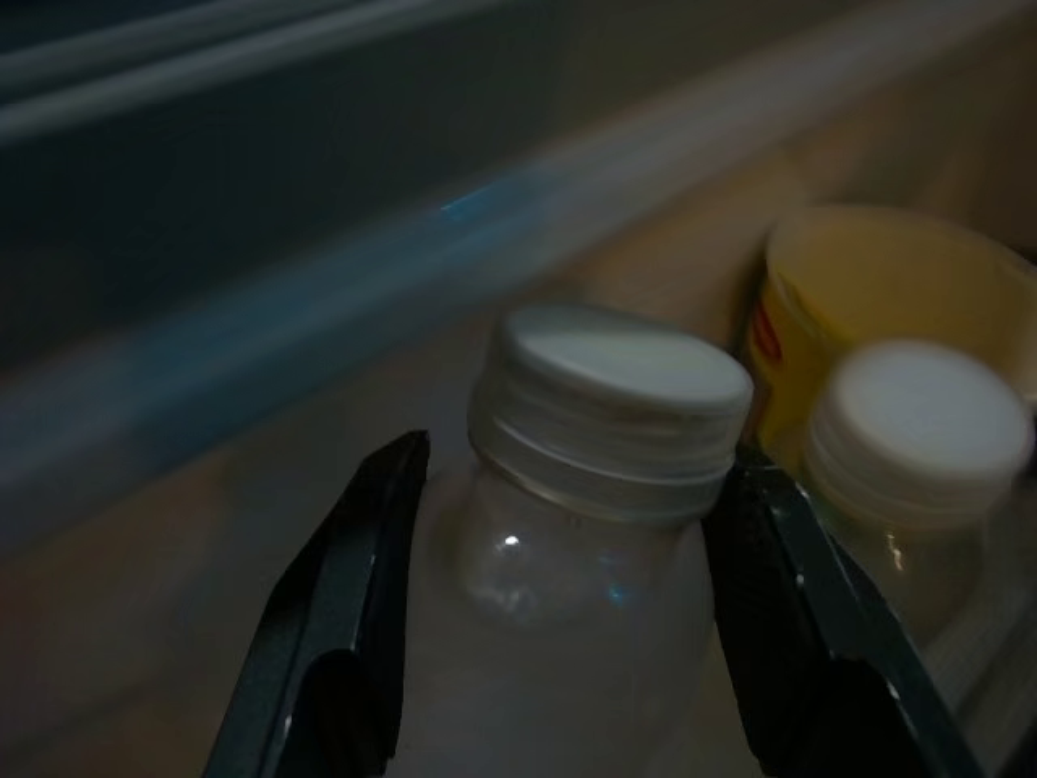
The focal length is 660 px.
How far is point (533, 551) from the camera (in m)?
0.088
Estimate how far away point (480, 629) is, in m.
0.093
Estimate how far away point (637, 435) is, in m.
0.076
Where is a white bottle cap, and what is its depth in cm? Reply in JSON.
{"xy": [610, 412], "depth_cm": 7.5}
